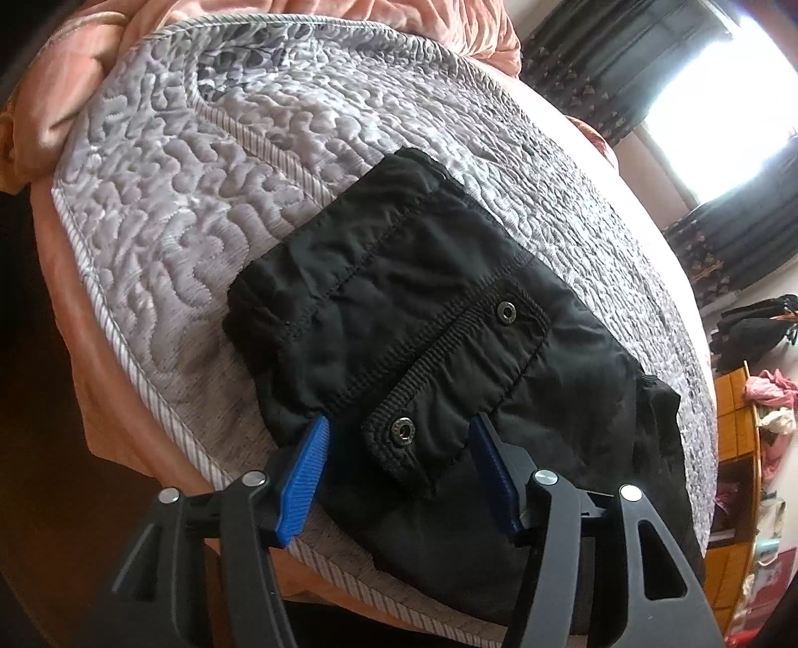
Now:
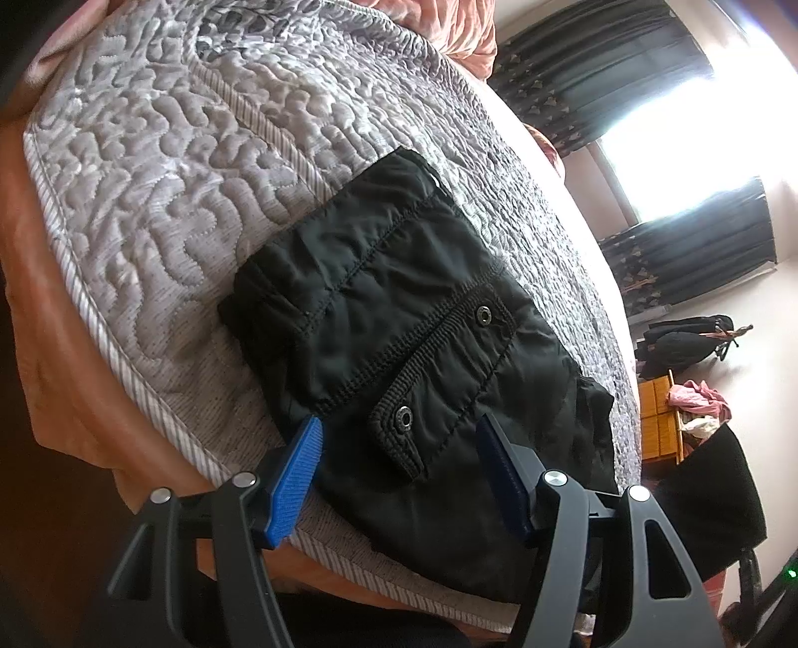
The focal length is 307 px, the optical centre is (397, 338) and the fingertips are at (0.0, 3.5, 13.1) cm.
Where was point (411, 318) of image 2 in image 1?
[416, 321]
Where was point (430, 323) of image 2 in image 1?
[439, 325]
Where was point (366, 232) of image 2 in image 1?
[361, 236]
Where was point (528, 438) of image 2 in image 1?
[572, 449]
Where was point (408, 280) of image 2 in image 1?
[411, 281]
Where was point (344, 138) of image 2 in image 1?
[349, 149]
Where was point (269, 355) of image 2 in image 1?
[259, 366]
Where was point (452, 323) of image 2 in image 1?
[466, 323]
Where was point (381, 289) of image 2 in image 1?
[380, 294]
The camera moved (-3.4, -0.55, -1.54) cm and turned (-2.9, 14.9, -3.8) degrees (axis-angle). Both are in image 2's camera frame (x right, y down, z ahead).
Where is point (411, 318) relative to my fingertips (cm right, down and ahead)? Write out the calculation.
In image 1: (416, 321)
Lens distortion: small
Without the rotation = (416, 321) rotated by (2.9, -14.9, 3.8) degrees = (337, 303)
Parallax in x = 337 - 411 = -74 px
Pixels from centre = 337 - 397 = -60 px
Depth = (focal length * move right - pixels from centre * move ahead) / parallax = (307 * (-3.4) - (-60) * (-1.54)) / (-74) = (-1043.8 - 92.4) / (-74) = -1136.2 / (-74) = 15.4 cm
Right of the camera = (x - centre x) * depth / focal length = (411 - 397) * 15.4 / 307 = 0.7 cm
Down from the camera = (y - centre y) * depth / focal length = (318 - 338) * 15.4 / 307 = -1.0 cm
From the fingertips = (right, down, depth) - fingertips = (0.7, -1.0, 15.4) - (0.0, 3.5, 13.1) = (0.7, -4.5, 2.3) cm
Between the fingers? no
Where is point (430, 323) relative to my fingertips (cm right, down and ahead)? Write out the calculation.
In image 1: (439, 325)
Lens distortion: small
Without the rotation = (439, 325) rotated by (2.9, -14.9, 3.8) degrees = (360, 310)
Parallax in x = 360 - 430 = -70 px
Pixels from centre = 360 - 397 = -37 px
Depth = (focal length * move right - pixels from centre * move ahead) / parallax = (307 * (-3.4) - (-37) * (-1.54)) / (-70) = (-1043.8 - 56.98) / (-70) = -1100.78 / (-70) = 15.7 cm
Right of the camera = (x - centre x) * depth / focal length = (430 - 397) * 15.7 / 307 = 1.7 cm
Down from the camera = (y - centre y) * depth / focal length = (323 - 338) * 15.7 / 307 = -0.8 cm
From the fingertips = (right, down, depth) - fingertips = (1.7, -0.8, 15.7) - (0.0, 3.5, 13.1) = (1.7, -4.3, 2.6) cm
Between the fingers? no
